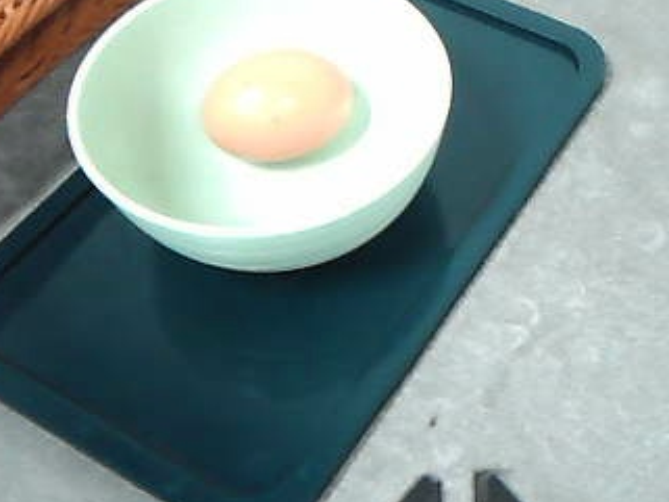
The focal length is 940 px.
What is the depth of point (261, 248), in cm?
30.6
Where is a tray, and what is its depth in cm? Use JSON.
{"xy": [226, 390], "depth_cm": 33.6}
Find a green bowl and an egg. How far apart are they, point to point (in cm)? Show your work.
Green bowl: at (221, 209), depth ≈ 37.3 cm
Egg: at (282, 103), depth ≈ 37.1 cm
Offset across the image ≈ 4.8 cm
Depth offset = 37.3 − 37.1 = 0.2 cm
Distance = √(offset across the image² + depth offset²) = √(4.8² + 0.2²) = 4.8 cm
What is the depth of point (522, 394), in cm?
33.9
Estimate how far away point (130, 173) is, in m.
0.343
